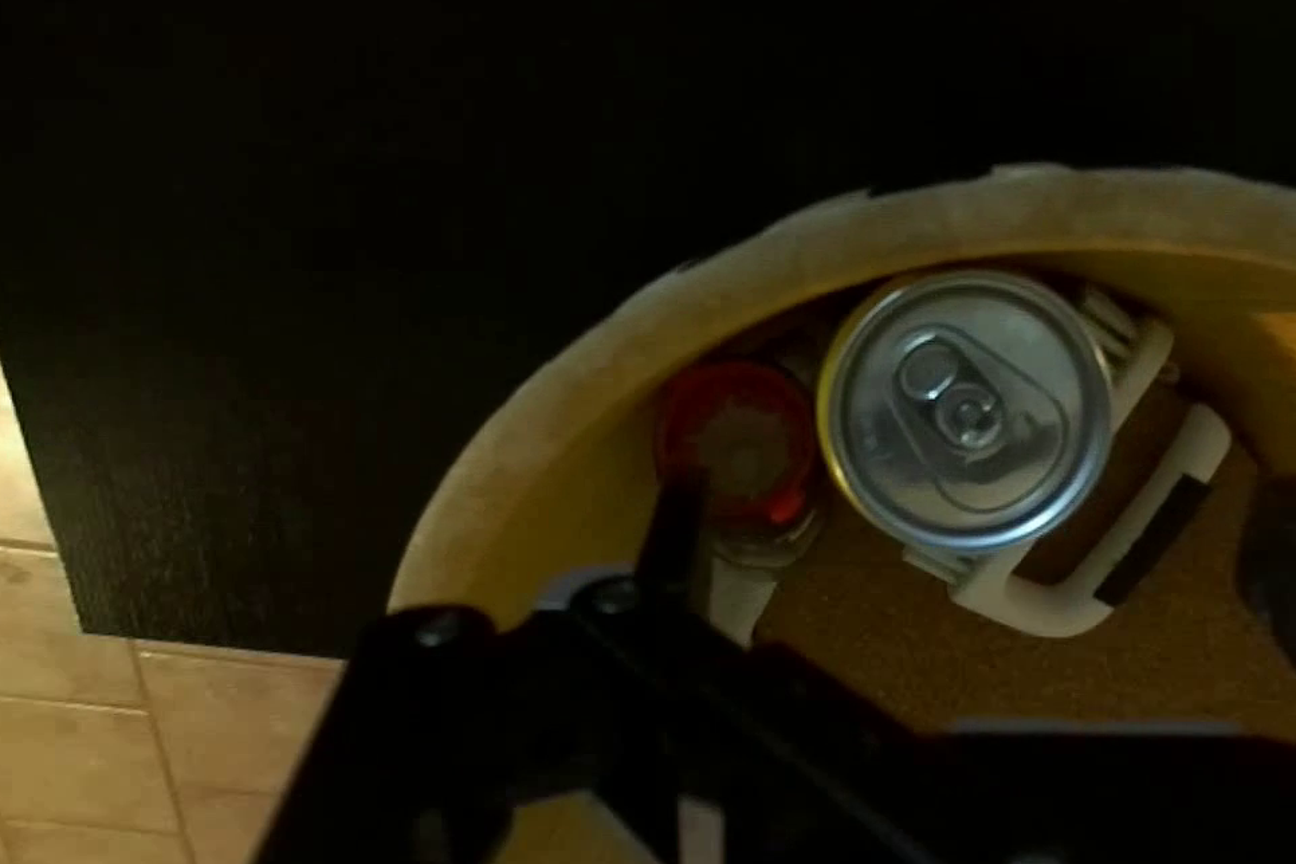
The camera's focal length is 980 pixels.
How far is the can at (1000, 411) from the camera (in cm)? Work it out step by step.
Physical span ≈ 5.6 cm
Endpoints: (816, 411), (1112, 411)
Span in the image = 1112 - 816 = 296 px
Distance = focal length · physical span / span in the image = 980 · 5.6 / 296 = 18.5 cm
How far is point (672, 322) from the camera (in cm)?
18.2
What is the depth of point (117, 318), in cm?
35.0
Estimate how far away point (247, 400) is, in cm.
36.8
